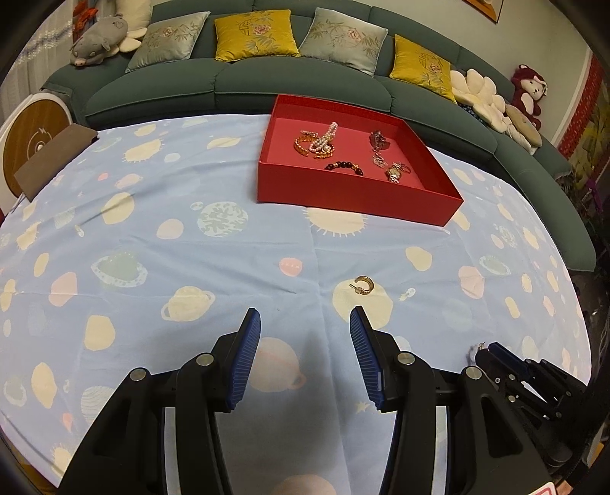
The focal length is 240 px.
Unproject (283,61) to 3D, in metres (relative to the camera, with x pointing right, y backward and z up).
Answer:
(-0.099, -0.770, 0.852)

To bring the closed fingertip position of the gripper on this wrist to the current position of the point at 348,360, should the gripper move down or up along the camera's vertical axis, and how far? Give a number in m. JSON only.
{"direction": "down", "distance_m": 0.044}

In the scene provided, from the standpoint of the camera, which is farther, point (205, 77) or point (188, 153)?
point (205, 77)

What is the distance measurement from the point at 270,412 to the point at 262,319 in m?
0.070

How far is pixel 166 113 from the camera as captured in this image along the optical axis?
713 mm

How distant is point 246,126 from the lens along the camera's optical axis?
13.44 inches

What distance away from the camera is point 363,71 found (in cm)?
91.7

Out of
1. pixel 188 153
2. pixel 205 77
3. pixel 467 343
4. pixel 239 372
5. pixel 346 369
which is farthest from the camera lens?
pixel 205 77

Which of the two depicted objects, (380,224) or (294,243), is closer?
(294,243)

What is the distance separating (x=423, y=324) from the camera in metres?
0.190

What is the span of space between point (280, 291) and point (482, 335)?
216 millimetres

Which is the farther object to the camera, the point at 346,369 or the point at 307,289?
the point at 307,289

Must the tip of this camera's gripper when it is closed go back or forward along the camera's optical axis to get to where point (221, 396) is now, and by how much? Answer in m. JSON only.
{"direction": "back", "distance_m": 0.067}

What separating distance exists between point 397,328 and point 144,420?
188 mm

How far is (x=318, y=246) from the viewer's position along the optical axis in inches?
8.69

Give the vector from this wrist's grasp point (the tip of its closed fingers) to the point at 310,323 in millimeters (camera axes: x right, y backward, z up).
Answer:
(3, -47, -17)

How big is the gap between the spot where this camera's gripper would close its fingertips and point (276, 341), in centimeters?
4.9

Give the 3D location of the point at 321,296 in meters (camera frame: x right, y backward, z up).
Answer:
(0.012, -0.192, -0.033)

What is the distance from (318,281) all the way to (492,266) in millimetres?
252

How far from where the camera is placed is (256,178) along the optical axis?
0.871 feet

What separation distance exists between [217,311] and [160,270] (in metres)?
0.067

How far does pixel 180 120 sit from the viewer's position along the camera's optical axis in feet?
1.107

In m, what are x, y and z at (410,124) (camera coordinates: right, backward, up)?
(0.440, -0.817, 0.556)

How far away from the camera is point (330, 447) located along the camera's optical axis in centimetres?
12.3

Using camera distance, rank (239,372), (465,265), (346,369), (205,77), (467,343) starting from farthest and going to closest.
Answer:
(205,77) > (465,265) > (467,343) > (346,369) > (239,372)

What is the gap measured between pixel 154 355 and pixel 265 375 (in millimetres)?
85

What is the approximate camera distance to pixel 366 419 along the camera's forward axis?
13.8 centimetres
